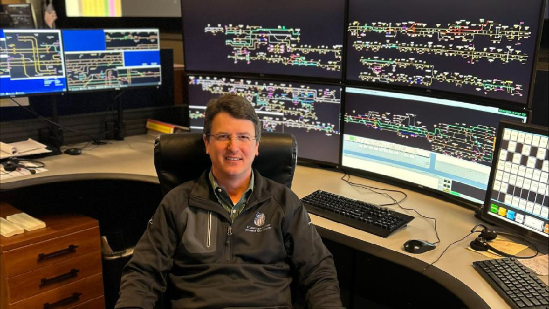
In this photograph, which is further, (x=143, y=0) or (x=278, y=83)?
(x=143, y=0)

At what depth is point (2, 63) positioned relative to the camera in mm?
2590

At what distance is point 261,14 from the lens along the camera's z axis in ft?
8.42

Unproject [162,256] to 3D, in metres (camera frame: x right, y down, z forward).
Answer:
(-0.35, 0.32, 1.61)

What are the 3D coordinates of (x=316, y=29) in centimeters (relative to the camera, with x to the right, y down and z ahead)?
(20, -59, 243)

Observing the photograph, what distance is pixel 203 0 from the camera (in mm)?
2711

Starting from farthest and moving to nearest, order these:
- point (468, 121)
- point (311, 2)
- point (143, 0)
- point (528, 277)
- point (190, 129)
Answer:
point (143, 0), point (190, 129), point (311, 2), point (468, 121), point (528, 277)

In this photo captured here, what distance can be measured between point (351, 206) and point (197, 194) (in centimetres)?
64

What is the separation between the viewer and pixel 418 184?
2.20 metres

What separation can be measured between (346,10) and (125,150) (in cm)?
144

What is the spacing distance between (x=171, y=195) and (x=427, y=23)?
1.21 metres

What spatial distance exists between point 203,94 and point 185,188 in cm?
120

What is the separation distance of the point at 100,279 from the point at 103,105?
3.61 ft

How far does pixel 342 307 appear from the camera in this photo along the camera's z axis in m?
1.56

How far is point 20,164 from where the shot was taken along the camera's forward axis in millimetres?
2520

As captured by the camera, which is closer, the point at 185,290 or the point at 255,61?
the point at 185,290

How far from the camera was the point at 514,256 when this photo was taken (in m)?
1.64

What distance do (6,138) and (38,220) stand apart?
645 mm

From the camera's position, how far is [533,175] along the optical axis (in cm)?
157

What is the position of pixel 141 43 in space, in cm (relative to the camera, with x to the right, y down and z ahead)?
(-77, -65, 302)

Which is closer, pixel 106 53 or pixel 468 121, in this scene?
pixel 468 121

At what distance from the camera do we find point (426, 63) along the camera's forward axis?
6.86 ft

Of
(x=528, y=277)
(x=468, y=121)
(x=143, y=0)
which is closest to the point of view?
(x=528, y=277)
